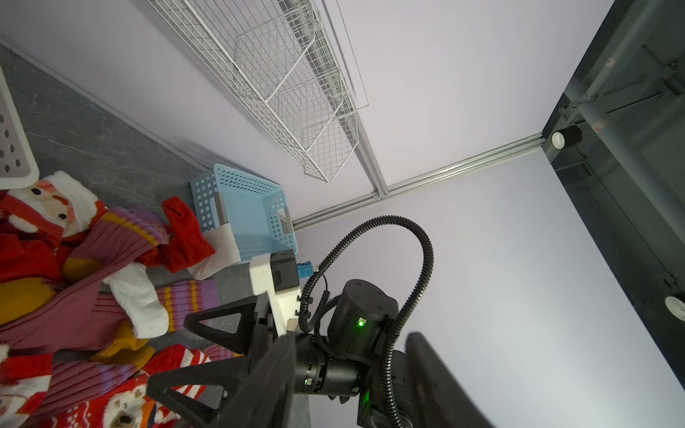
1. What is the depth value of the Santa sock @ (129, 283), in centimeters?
about 34.1 centimetres
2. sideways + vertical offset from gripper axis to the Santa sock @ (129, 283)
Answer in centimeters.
left 30.6 centimetres / down 15.1 centimetres
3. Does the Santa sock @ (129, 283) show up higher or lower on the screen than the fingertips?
higher
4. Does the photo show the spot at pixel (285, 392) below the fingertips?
yes
